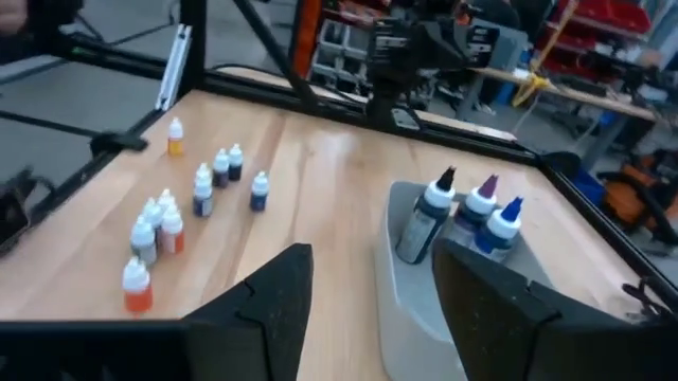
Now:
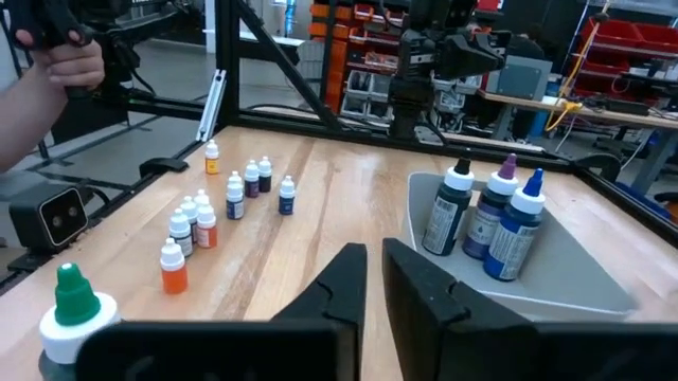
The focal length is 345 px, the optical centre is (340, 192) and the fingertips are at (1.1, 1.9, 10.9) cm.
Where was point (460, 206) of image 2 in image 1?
[438, 221]
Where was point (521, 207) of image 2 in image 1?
[497, 232]
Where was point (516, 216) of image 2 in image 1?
[491, 239]
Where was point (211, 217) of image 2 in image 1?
[177, 222]
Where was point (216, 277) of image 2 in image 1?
[184, 290]
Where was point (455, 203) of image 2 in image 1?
[433, 218]
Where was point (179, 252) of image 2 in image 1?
[144, 272]
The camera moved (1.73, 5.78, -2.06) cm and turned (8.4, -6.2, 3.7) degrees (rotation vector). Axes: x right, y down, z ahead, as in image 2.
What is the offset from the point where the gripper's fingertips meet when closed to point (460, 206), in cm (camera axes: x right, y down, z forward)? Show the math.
Same point in image 1: (438, 221)
Lens distortion: small
Without the rotation = (438, 221) rotated by (-8.4, 6.2, -3.7) degrees = (486, 267)
Shift in y = 267 - 206 = 61 px
Pixels from centre = 267 - 192 = 75 px
Depth = (focal length * move down - pixels from centre * move ahead) / shift = (345 * 5.78 - 75 * (-2.06)) / 61 = (1994.1 - (-154.5)) / 61 = 2148.6 / 61 = 35.2 cm
Right of the camera = (x - centre x) * depth / focal length = (460 - 340) * 35.2 / 345 = 12.2 cm
Down from the camera = (y - centre y) * depth / focal length = (206 - 192) * 35.2 / 345 = 1.4 cm
Offset = (right, down, depth) - fingertips = (12.2, 1.4, 35.2) - (1.1, 1.9, 10.9) = (11.1, -0.5, 24.3) cm
Between the fingers? no
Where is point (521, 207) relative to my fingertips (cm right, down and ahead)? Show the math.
Same point in image 1: (497, 232)
Lens distortion: small
Without the rotation = (497, 232) rotated by (-8.4, 6.2, -3.7) degrees = (554, 276)
Shift in y = 276 - 207 = 69 px
Pixels from centre = 276 - 192 = 84 px
Depth = (focal length * move down - pixels from centre * move ahead) / shift = (345 * 5.78 - 84 * (-2.06)) / 69 = (1994.1 - (-173.04)) / 69 = 2167.14 / 69 = 31.4 cm
Right of the camera ~ 16.7 cm
Down from the camera ~ 1.4 cm
Offset = (right, down, depth) - fingertips = (16.7, 1.4, 31.4) - (1.1, 1.9, 10.9) = (15.6, -0.5, 20.5) cm
Between the fingers? no
